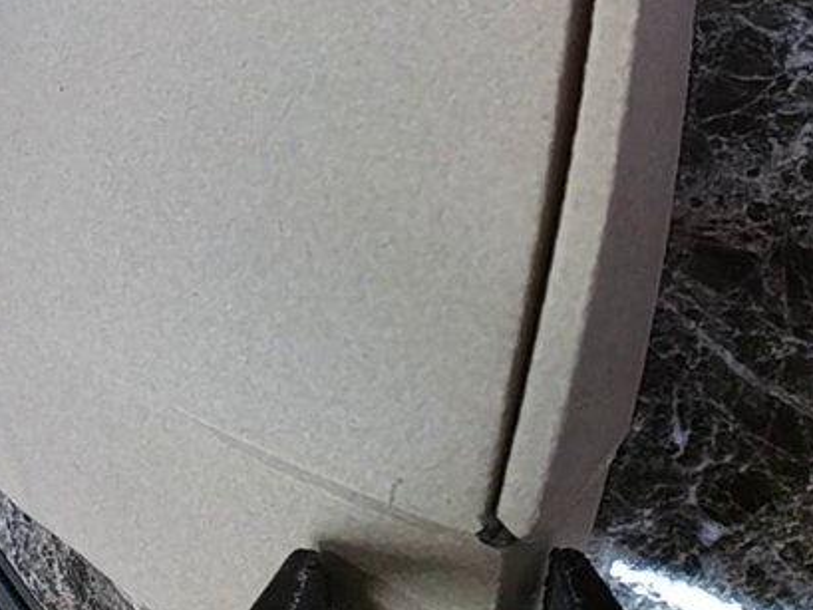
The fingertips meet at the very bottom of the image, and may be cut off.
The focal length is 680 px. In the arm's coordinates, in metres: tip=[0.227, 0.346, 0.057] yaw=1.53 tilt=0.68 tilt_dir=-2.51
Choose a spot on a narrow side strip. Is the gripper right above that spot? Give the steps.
Narrow side strip: at (635, 155)
Where the gripper would land: (439, 581)
Gap right in the picture ≈ 0.030 m
Gap up in the picture ≈ 0.060 m
Picture right, in the arm's axes = (cos(yaw), sin(yaw)) = (cos(1.53), sin(1.53)) = (0.041, 0.999)
Picture up, in the arm's axes = (-sin(yaw), cos(yaw)) = (-0.999, 0.041)
Move = gap right × picture right + gap up × picture up = 0.030 × (0.041, 0.999) + 0.060 × (-0.999, 0.041) = (-0.059, 0.032) m
New position = tip + move = (0.227, 0.346) + (-0.059, 0.032) = (0.168, 0.378) m
Length of the move = √((-0.059)² + 0.032²) = 0.067 m
Lined up (within 0.02 m)? 0.067 ≥ 0.02, so no
